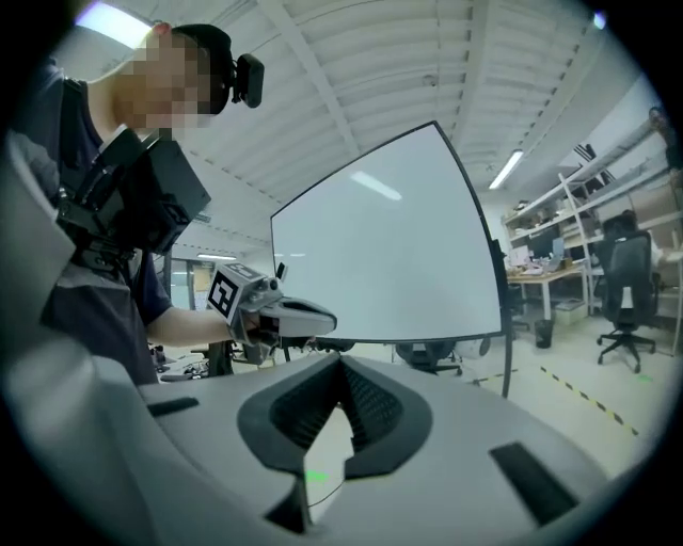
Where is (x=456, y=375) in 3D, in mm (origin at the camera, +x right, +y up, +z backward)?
(1163, -1060, -1236)

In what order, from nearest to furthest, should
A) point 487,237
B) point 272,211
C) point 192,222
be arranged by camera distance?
point 487,237, point 192,222, point 272,211

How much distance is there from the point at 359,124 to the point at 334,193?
1.537 meters

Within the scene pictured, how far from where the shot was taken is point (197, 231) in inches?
115.66

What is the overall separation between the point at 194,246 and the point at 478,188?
7457mm

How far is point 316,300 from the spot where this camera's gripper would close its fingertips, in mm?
794

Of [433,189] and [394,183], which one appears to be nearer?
[433,189]

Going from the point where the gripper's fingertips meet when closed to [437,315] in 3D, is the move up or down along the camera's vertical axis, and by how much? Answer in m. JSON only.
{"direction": "down", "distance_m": 0.114}

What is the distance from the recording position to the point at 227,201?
8.022ft

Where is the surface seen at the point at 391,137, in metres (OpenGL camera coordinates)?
(0.685, 1.797, -1.749)

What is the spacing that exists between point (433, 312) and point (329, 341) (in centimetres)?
54.9

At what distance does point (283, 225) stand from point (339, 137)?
5.118ft

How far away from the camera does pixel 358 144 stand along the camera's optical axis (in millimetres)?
1852

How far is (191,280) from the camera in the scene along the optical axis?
3.593 m

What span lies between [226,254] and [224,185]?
324.1 centimetres

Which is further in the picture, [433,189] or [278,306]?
[433,189]

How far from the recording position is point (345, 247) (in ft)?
2.527

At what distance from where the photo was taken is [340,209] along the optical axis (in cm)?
78.4

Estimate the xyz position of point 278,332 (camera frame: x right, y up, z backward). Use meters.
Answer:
(-0.085, -0.085, -0.205)

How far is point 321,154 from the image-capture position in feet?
6.379

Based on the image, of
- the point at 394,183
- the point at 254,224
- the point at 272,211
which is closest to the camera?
the point at 394,183

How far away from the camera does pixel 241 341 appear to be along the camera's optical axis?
19.8 centimetres

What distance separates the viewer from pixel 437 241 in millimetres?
538

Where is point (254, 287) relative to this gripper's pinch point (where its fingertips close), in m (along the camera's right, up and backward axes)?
(-0.121, 0.028, -0.117)

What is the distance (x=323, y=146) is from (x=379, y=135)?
748 mm

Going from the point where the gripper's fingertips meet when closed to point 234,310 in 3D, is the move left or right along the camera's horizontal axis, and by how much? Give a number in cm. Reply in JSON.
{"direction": "left", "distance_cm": 13.5}

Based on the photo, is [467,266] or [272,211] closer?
[467,266]
